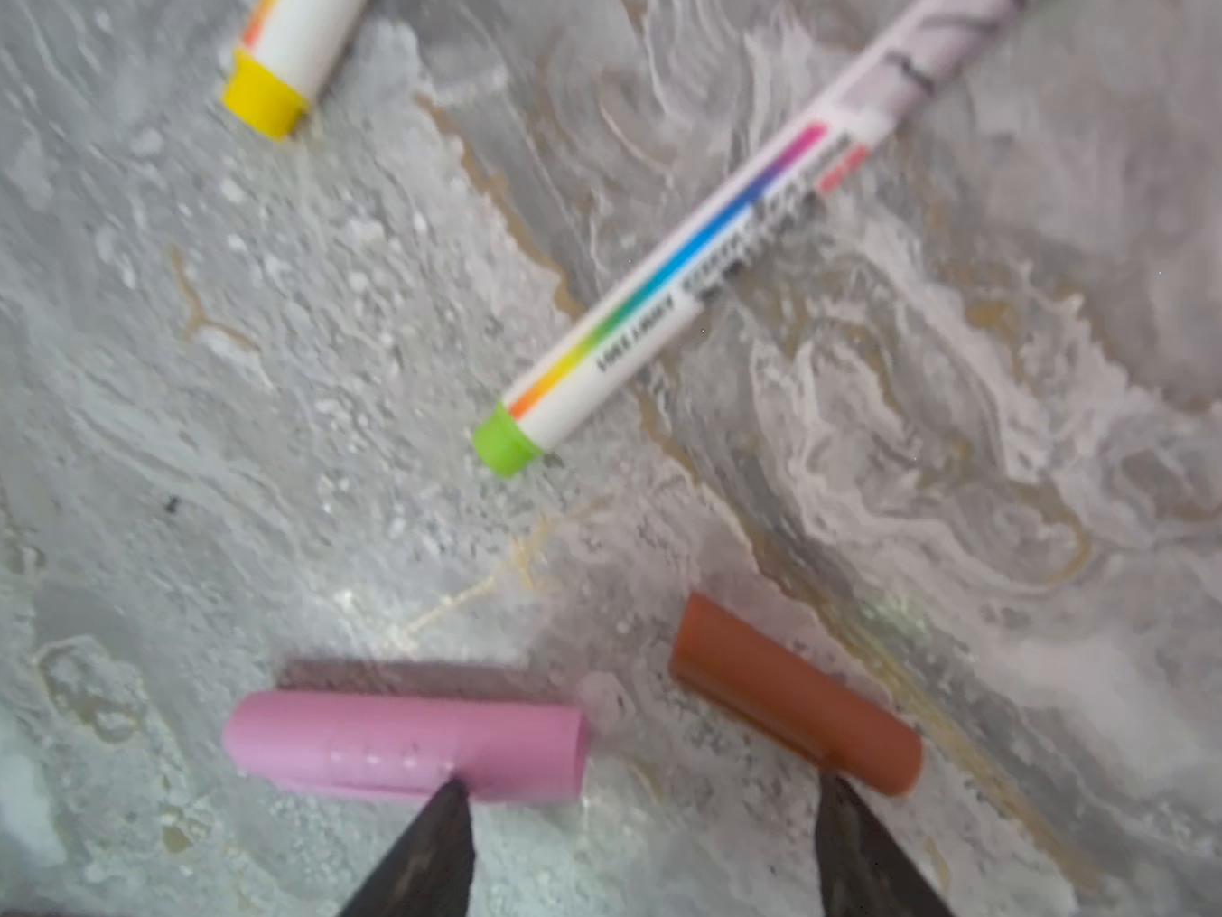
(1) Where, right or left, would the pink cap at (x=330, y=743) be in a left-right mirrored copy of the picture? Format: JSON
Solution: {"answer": "right"}
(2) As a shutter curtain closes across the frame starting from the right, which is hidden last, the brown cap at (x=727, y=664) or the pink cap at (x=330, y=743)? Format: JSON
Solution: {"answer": "the pink cap"}
